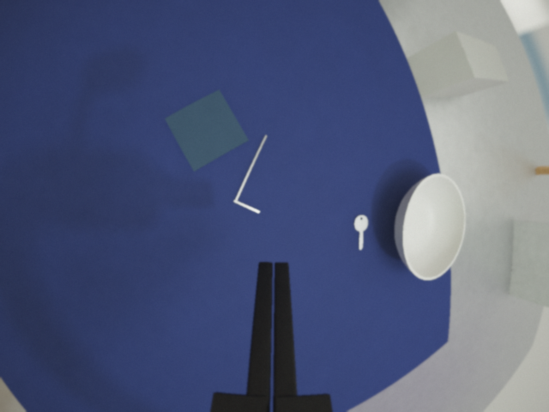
How far is the bowl located at 430,226 from where the picture was taken, in cm? No need to be exact.
Answer:
About 33cm
How far does the camera sit from point 214,223, in cm? No need to be exact.
Answer:
About 26cm
I want to know how far the hex key located at 246,177 is from the camera. Use cm. No need to be exact.
Answer:
About 26cm
Tell me the distance from the viewpoint to the tile located at 206,130. Use cm. No need to be exact.
Answer:
About 25cm
Is point 476,52 nearer the camera than point 209,121, or is it the reverse?
Answer:
Point 209,121
Find the distance between the hex key located at 246,177 and the bowl located at 430,226. Use cm. No need to be exact.
Answer:
About 29cm
How far is point 277,11 from where the picture was taken, in cm? No need to be exact.
Answer:
About 26cm
Point 116,344 is less than 60cm from camera, true? Return a boolean.
Answer:
True
